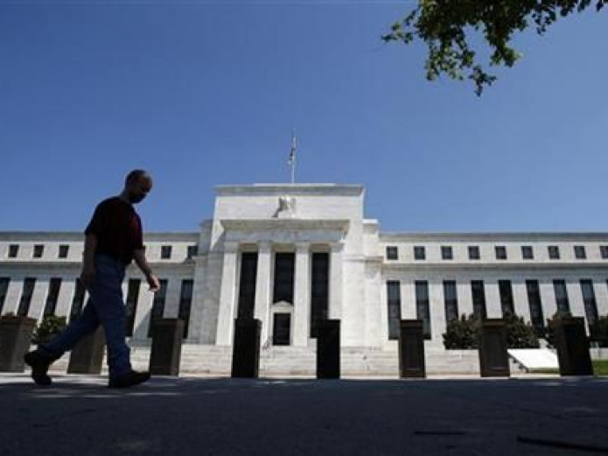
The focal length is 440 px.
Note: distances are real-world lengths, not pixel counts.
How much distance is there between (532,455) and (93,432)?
1791 millimetres

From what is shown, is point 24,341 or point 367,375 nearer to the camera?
point 24,341

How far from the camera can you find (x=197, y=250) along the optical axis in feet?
165

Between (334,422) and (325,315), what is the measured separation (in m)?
38.7

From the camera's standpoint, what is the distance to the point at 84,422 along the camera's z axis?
7.40ft

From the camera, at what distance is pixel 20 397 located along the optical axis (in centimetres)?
338

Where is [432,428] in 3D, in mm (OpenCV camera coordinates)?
(633, 987, 2183)

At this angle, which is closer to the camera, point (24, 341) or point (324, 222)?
point (24, 341)

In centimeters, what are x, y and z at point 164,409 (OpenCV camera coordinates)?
(-91, 118, 289)

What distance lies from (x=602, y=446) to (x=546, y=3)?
11000 millimetres

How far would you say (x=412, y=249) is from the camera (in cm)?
5000

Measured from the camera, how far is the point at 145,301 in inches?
1890

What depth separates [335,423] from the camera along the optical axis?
2.36 meters

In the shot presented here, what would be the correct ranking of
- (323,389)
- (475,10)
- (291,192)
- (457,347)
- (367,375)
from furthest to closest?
(291,192) > (457,347) > (367,375) > (475,10) > (323,389)

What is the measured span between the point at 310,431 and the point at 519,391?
358 cm

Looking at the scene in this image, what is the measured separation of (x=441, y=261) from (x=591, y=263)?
15631 mm

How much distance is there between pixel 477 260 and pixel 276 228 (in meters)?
22.9

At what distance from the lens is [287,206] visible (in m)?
45.5

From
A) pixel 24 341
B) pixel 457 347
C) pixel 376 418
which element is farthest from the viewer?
pixel 457 347

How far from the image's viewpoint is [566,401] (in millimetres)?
3617

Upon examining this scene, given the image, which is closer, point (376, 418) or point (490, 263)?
point (376, 418)

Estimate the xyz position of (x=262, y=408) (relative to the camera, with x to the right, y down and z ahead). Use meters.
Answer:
(-0.28, 1.23, 3.03)

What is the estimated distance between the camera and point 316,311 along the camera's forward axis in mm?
41346
